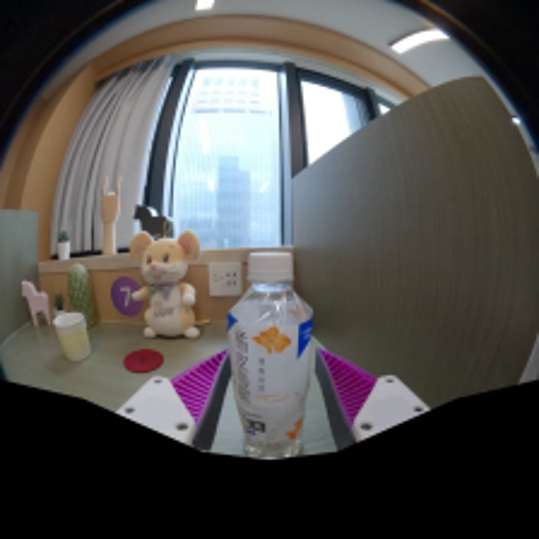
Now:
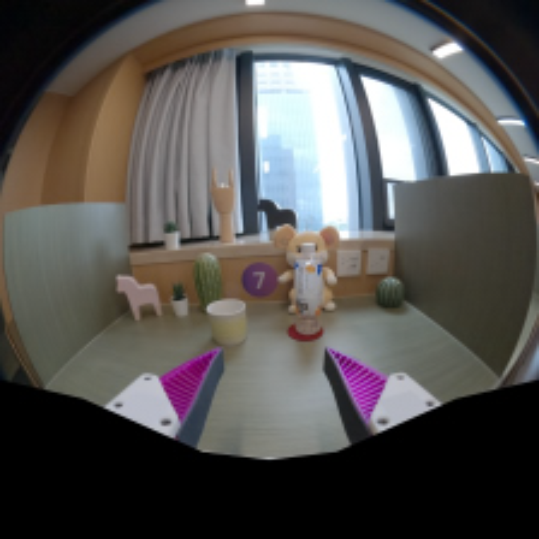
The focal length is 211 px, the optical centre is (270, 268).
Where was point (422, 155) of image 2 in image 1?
hidden
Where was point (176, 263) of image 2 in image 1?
[64, 273]
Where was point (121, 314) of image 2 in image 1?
[29, 318]
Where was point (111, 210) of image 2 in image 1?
[29, 218]
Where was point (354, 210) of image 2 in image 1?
[275, 224]
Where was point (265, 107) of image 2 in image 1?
[191, 115]
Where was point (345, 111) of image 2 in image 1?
[276, 118]
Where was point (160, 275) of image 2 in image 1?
[54, 285]
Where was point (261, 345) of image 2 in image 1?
[94, 365]
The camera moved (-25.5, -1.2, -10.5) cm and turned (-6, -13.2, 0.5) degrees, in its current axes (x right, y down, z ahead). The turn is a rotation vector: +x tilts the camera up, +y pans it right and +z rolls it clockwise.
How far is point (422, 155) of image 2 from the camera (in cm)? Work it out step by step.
In image 1: hidden, so can't triangulate
Depth by eye ≈ 115.3 cm
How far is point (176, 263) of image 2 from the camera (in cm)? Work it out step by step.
In image 1: (64, 273)
Lens distortion: too large to triangulate
Depth by eye ≈ 68.6 cm
